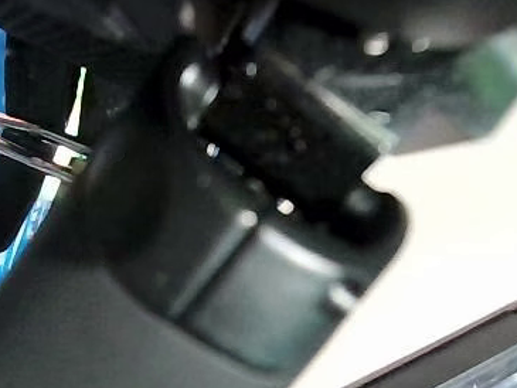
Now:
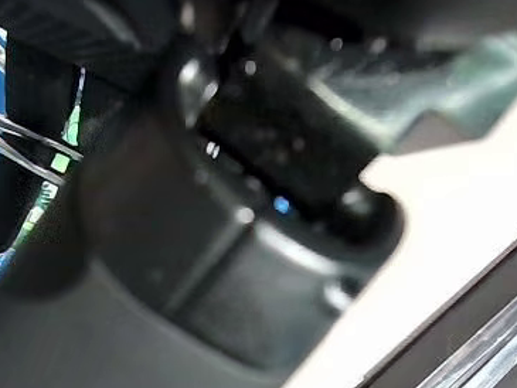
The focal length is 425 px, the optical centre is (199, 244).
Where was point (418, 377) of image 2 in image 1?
out of view
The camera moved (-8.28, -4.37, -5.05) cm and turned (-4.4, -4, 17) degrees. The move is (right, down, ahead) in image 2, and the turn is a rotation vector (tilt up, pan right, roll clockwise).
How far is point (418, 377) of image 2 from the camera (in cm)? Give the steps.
In image 1: out of view, so can't triangulate
Depth ≈ 99.5 cm
